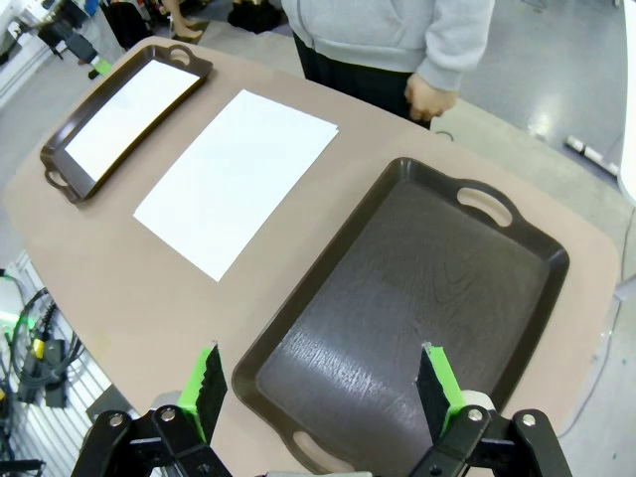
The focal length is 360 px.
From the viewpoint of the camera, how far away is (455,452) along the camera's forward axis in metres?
0.07

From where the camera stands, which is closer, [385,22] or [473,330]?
[473,330]

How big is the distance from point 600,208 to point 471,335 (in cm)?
154.8

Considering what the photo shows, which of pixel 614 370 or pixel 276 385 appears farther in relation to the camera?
pixel 614 370

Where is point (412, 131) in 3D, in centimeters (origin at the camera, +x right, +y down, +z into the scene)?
(14.5, -18.6, 53.5)

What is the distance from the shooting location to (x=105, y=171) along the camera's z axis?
0.56 metres

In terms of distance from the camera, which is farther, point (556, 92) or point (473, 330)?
point (556, 92)

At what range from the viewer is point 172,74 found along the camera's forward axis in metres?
0.67

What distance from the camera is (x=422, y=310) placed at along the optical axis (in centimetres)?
42.4

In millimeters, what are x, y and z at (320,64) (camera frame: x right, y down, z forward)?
(-2, -409, 723)

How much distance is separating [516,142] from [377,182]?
1463mm

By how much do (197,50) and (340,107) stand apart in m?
0.40

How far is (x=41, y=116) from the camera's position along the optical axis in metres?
2.17

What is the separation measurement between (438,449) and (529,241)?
441 mm

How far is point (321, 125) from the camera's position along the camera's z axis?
0.56m

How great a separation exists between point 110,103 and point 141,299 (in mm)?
495

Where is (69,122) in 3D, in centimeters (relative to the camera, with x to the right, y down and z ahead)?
(-58.8, -29.5, 65.4)

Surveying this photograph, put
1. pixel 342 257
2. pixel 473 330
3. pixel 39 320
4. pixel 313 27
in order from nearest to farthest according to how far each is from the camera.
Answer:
pixel 473 330 → pixel 342 257 → pixel 313 27 → pixel 39 320

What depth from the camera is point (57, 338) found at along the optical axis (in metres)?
0.62

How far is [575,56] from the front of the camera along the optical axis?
5.846 feet

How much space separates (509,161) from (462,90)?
49.9cm

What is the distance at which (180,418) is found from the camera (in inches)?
3.52

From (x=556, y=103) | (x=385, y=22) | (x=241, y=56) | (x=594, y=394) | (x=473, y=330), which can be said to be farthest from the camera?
(x=241, y=56)
